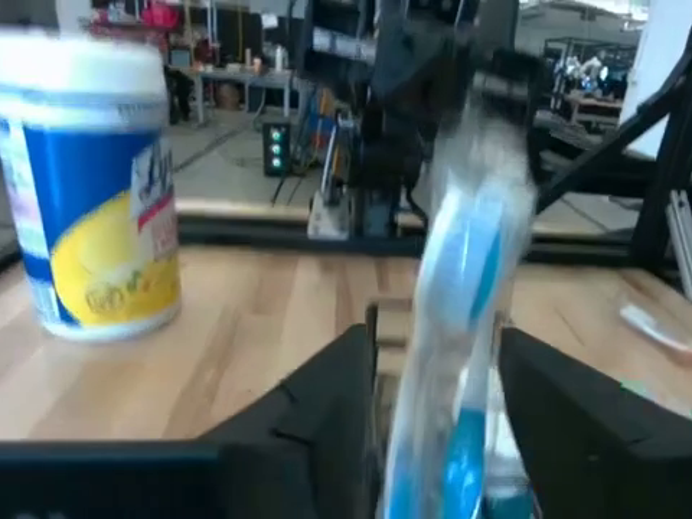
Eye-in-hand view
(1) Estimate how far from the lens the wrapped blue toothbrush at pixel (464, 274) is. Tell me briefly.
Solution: The wrapped blue toothbrush at pixel (464, 274) lies at roughly 109 millimeters from the camera.
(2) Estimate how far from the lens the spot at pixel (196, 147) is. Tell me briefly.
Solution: The spot at pixel (196, 147) lies at roughly 4388 millimeters from the camera.
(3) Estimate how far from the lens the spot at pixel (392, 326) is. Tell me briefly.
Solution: The spot at pixel (392, 326) lies at roughly 414 millimeters from the camera.
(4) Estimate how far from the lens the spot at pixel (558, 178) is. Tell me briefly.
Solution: The spot at pixel (558, 178) lies at roughly 552 millimeters from the camera.
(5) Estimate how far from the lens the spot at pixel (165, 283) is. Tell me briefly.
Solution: The spot at pixel (165, 283) lies at roughly 399 millimeters from the camera.
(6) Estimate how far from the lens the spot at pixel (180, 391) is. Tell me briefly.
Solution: The spot at pixel (180, 391) lies at roughly 330 millimeters from the camera.
